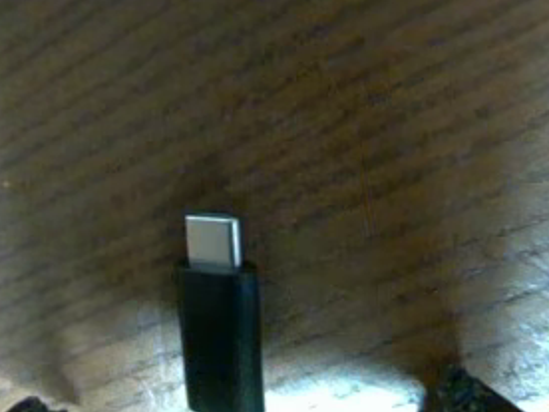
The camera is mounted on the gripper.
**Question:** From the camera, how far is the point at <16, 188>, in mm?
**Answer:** 91

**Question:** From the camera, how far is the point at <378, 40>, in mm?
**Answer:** 81

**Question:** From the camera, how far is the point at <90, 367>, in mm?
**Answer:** 101

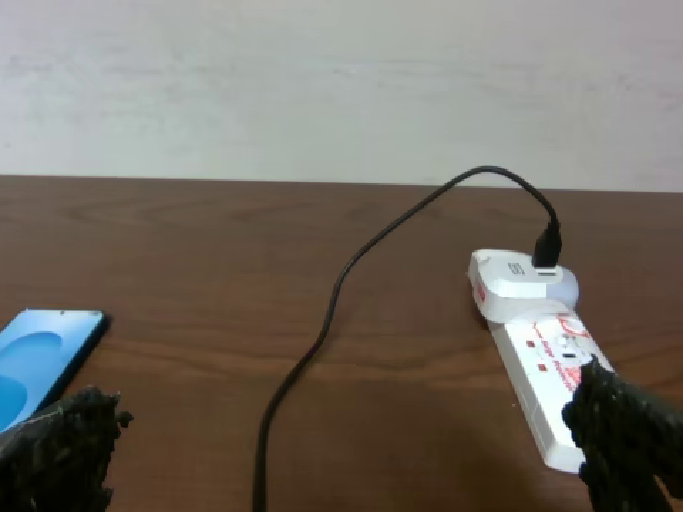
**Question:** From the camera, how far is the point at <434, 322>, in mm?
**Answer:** 382

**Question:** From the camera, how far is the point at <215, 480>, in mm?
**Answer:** 258

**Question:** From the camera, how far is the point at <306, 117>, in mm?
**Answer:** 574

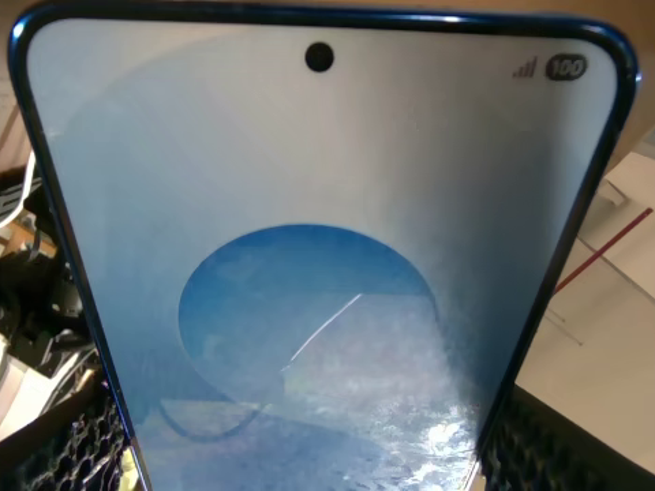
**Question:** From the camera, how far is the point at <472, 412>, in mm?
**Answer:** 87

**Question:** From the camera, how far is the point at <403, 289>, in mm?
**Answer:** 75

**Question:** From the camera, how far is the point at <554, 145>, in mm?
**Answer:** 64

